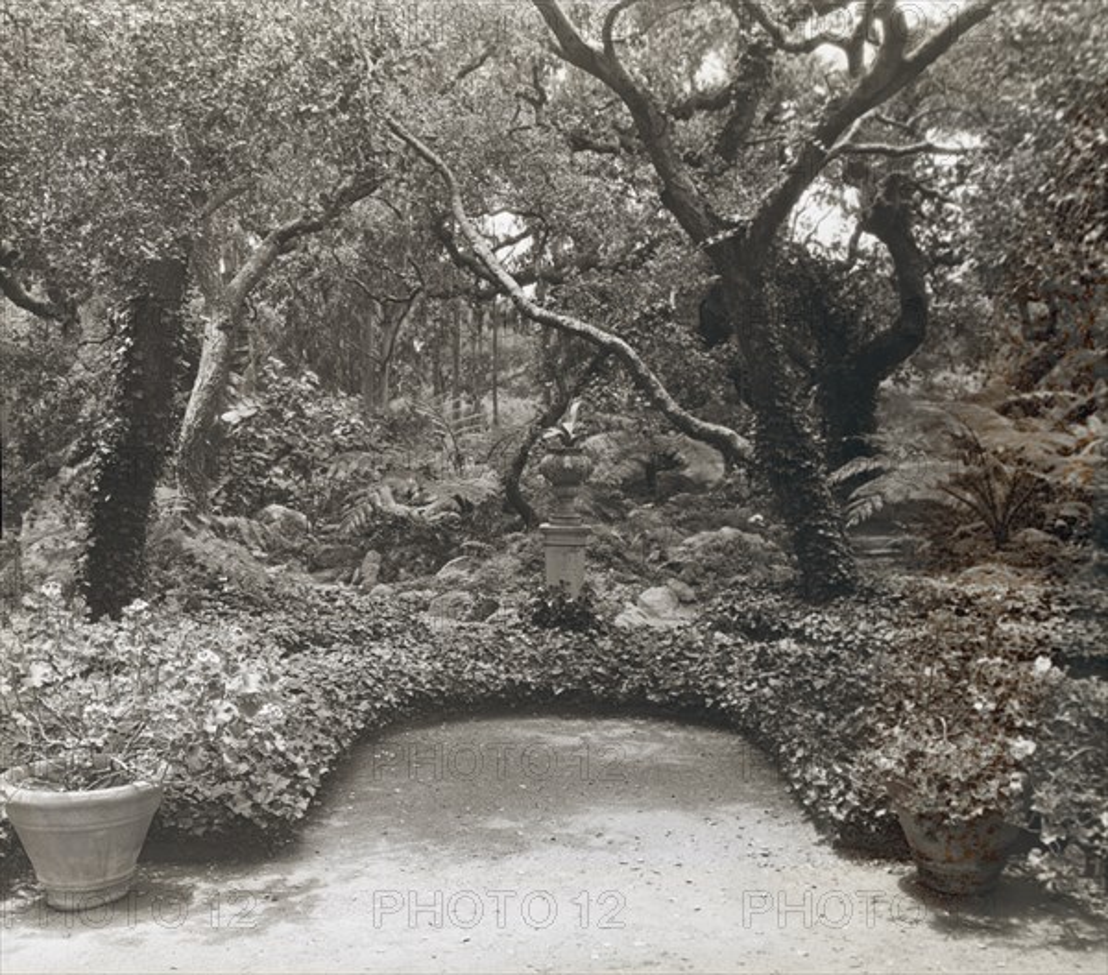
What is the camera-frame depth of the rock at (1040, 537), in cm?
826.6
